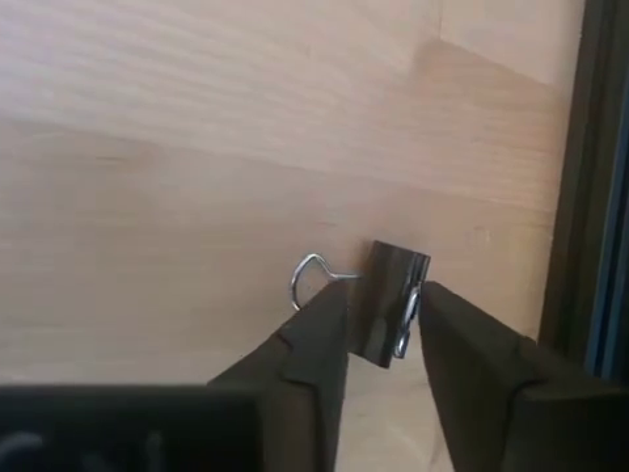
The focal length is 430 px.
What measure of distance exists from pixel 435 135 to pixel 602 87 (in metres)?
0.084

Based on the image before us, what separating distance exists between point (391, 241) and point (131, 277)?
6.9 cm

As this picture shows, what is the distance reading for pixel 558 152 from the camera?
0.508 feet

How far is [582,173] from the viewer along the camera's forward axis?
0.519 ft

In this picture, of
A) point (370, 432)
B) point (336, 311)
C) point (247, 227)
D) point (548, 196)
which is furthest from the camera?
point (548, 196)

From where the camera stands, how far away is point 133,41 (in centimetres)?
9.0

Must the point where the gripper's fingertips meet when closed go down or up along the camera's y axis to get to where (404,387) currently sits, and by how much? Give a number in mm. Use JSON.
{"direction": "down", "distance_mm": 29}

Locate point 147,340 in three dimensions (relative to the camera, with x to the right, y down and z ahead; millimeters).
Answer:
(-37, 23, 97)

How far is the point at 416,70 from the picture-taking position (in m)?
0.122

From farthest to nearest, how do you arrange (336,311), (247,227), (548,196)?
(548,196) > (247,227) > (336,311)

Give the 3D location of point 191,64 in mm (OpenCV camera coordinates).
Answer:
(-27, -37, 95)

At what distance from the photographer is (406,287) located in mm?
112

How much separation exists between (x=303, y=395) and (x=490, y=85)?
12.3 centimetres

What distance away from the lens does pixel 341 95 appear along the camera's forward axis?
0.368 ft

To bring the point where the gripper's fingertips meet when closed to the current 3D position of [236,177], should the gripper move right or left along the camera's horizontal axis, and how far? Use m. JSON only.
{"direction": "left", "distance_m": 0.036}

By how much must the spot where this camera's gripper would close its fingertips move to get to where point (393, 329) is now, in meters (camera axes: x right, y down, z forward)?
(0.003, 0.006, 0.005)

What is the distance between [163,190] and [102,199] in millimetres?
12

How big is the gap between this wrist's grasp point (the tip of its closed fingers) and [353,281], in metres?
0.014

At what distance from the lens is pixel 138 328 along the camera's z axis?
0.314 ft

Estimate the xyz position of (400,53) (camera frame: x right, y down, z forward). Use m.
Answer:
(0.024, -0.052, 0.119)

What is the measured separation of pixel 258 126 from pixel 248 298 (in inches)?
1.64

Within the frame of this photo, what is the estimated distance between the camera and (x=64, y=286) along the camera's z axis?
0.089m

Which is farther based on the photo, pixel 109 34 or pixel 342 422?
pixel 342 422

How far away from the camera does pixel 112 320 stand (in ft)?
0.306

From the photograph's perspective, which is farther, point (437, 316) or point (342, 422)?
point (342, 422)

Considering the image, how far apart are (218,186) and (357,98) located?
0.044 m

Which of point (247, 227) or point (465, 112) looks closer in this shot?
point (247, 227)
